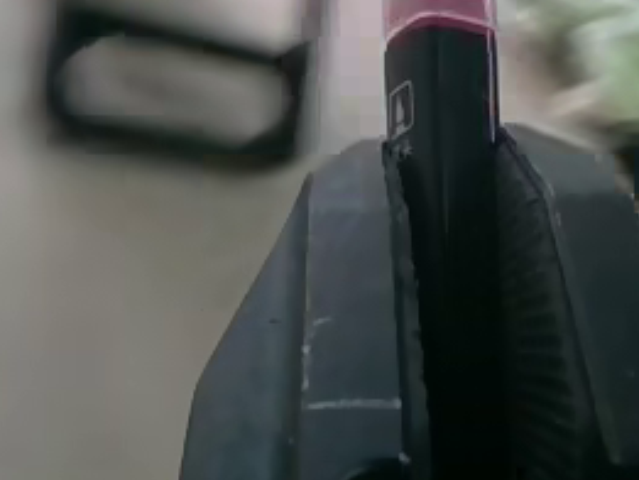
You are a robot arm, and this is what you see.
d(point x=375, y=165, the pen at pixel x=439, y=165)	6 millimeters
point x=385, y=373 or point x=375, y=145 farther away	Point x=375, y=145
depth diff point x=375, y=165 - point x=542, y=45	-344 millimeters
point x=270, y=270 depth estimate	77 millimeters
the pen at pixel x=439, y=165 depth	87 millimeters
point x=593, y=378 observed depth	62 millimeters
